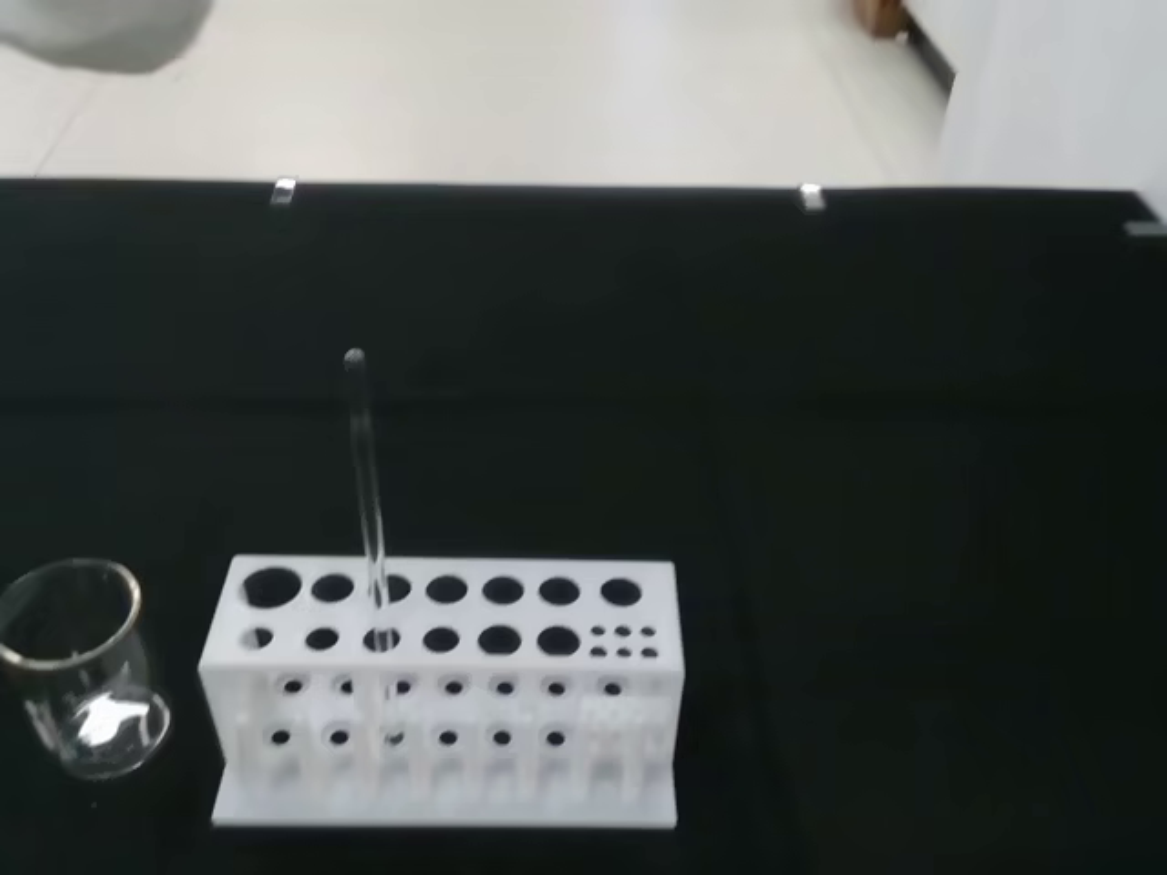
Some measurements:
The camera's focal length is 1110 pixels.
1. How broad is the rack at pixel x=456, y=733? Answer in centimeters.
13.2 centimeters
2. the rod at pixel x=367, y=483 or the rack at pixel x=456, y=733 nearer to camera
the rod
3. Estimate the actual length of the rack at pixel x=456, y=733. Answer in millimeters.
228 millimeters
